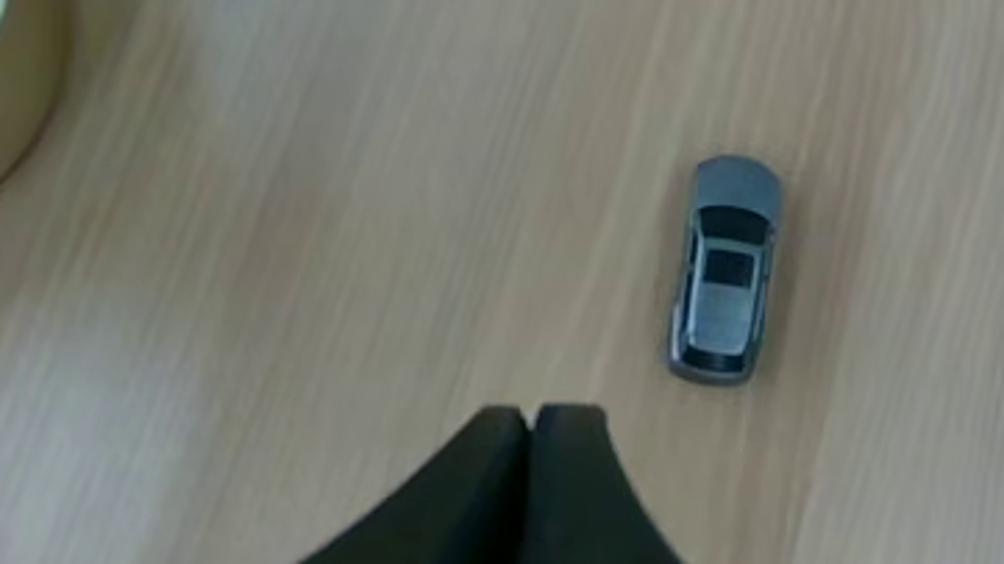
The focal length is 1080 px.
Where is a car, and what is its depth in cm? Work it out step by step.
Pixel: (738, 195)
Edge pixels: (709, 381), (741, 155)
Apparent span = sqrt((741 - 709)^2 + (381 - 155)^2) = 228 px
Physical span: about 6.7 cm
Depth = focal length * physical span / apparent span = 1080 * 6.7 / 228 = 31.7 cm
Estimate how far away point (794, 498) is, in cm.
31.0
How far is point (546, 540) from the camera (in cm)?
8.5
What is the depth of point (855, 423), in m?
0.316
